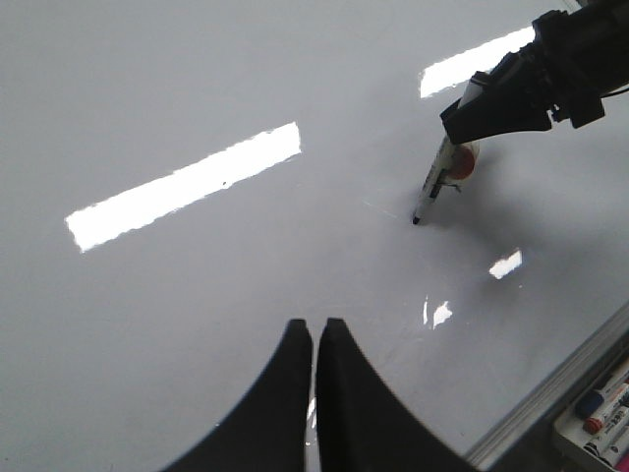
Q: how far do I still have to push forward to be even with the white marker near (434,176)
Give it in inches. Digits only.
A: 11.4
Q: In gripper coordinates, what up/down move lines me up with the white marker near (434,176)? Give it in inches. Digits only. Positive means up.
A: -1.5
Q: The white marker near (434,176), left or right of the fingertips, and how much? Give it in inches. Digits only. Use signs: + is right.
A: 4.1
